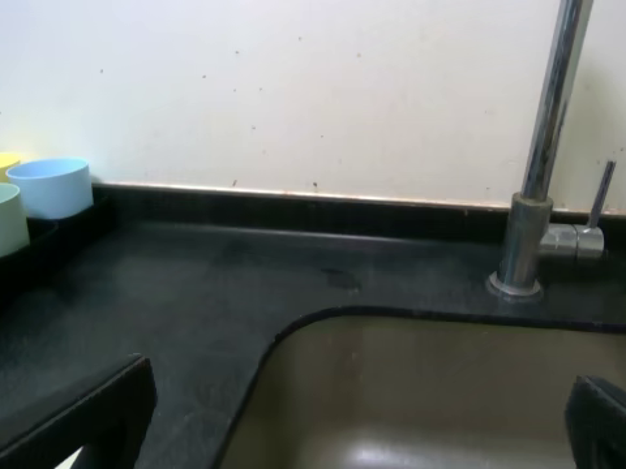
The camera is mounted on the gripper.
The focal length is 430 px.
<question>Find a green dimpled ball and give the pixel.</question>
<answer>not in view</answer>
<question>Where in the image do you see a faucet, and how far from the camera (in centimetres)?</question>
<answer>544,155, 38.2 centimetres</answer>
